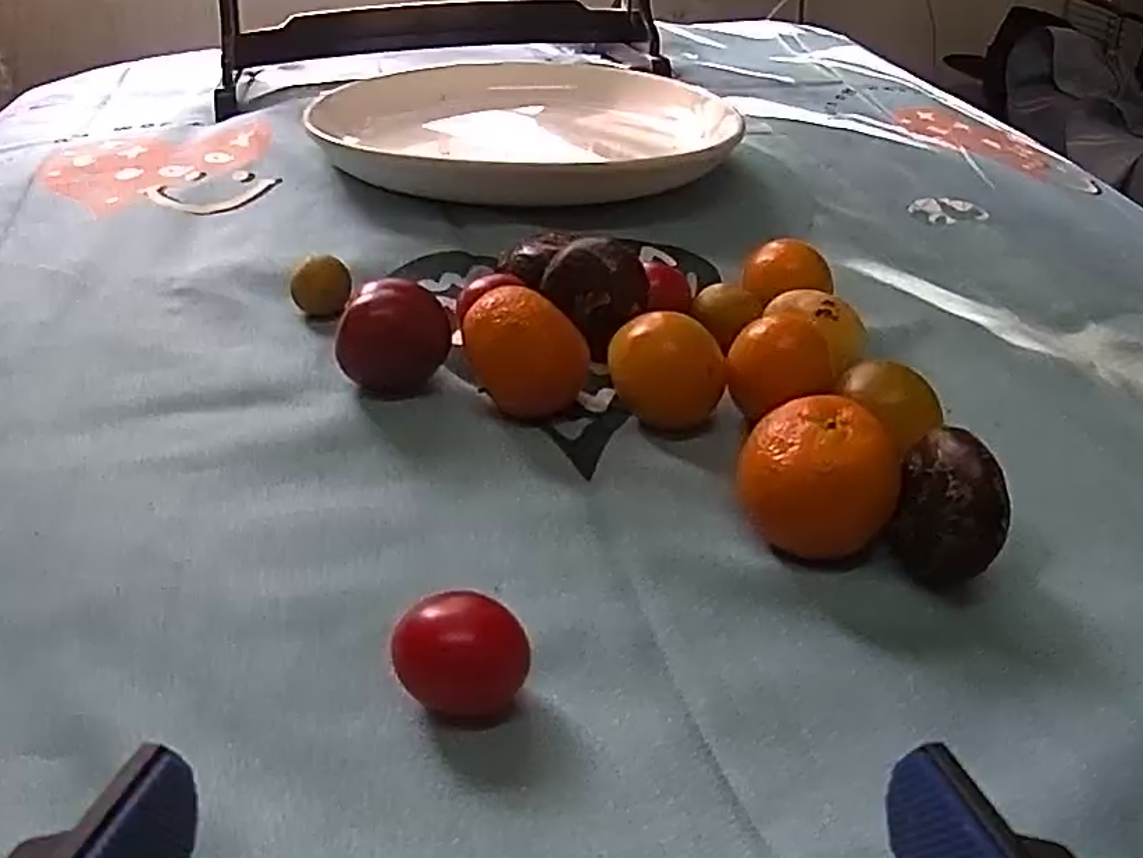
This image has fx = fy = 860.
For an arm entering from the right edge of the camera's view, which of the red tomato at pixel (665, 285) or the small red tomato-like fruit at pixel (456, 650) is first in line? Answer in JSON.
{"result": "the red tomato"}

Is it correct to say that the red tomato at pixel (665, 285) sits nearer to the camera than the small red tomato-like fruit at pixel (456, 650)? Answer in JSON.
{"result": "no"}

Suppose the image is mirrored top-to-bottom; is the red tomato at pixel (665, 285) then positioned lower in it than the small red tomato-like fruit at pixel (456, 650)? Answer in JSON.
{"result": "yes"}

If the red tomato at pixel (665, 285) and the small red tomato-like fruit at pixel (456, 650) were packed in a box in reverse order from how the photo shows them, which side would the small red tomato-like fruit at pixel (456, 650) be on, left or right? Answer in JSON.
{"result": "right"}

